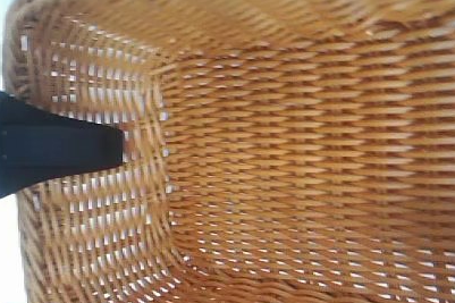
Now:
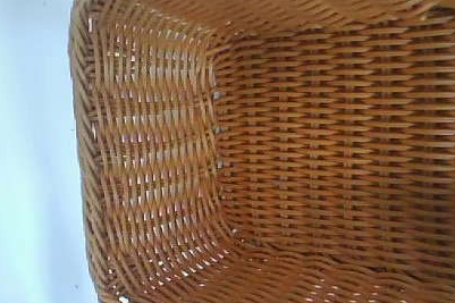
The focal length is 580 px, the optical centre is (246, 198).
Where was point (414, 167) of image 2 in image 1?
[367, 185]
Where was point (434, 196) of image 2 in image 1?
[388, 215]
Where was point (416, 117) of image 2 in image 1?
[367, 134]
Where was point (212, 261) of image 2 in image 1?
[163, 292]
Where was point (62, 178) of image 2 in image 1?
hidden
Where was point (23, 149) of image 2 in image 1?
out of view
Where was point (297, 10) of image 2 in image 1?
[242, 26]
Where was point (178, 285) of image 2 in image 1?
out of view
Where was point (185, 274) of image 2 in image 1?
out of view
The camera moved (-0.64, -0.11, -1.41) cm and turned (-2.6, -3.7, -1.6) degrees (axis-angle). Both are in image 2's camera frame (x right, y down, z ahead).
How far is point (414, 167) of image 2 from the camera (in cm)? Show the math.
In image 1: (367, 185)
Lens distortion: small
Corrected for the turn = (367, 185) rotated by (2.6, 3.7, 1.6) degrees = (408, 162)
Disparity in x = 408 - 414 = -6 px, too small to triangulate
Depth by eye ≈ 26.3 cm
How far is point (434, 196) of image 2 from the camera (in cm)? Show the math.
In image 1: (388, 215)
Lens distortion: small
Corrected for the turn = (388, 215) rotated by (2.6, 3.7, 1.6) degrees = (428, 193)
Disparity in x = 428 - 434 = -6 px, too small to triangulate
Depth by eye ≈ 25.9 cm
